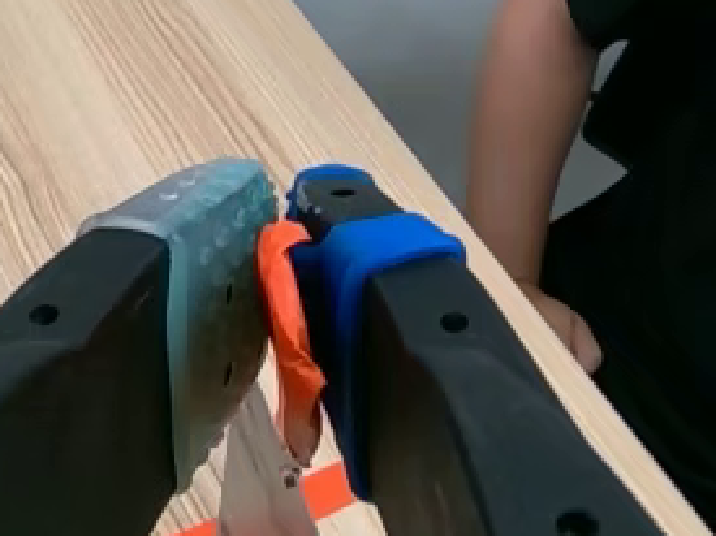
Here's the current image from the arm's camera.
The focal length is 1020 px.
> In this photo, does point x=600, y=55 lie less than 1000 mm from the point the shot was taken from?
Yes
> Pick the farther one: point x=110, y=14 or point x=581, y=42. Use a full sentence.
Measured from the camera, the farther of point x=110, y=14 and point x=581, y=42 is point x=581, y=42.
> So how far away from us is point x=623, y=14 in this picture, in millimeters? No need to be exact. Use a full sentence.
The z-distance from the camera to point x=623, y=14 is 682 mm.
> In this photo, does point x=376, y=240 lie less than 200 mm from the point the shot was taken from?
Yes
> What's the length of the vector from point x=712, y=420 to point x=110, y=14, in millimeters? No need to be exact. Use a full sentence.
Going straight from point x=712, y=420 to point x=110, y=14 covers 463 mm.
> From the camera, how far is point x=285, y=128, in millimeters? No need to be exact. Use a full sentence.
Seen from the camera, point x=285, y=128 lies at a depth of 590 mm.
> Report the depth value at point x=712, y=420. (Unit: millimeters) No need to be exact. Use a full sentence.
From the lens, point x=712, y=420 is about 674 mm away.
